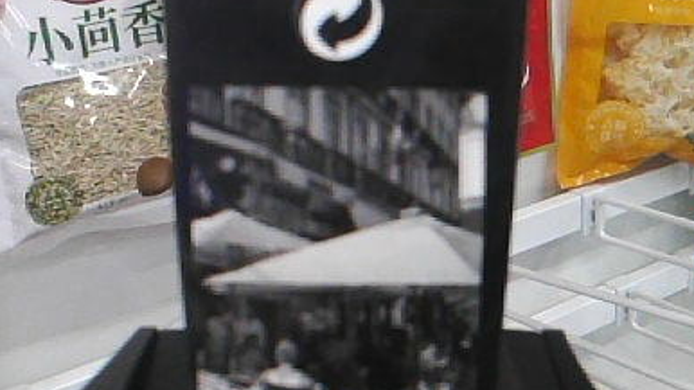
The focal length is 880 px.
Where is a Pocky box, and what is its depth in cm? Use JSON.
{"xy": [346, 2], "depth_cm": 7.3}
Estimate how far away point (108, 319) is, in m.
0.53
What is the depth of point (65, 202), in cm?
43.4
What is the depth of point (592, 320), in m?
0.75
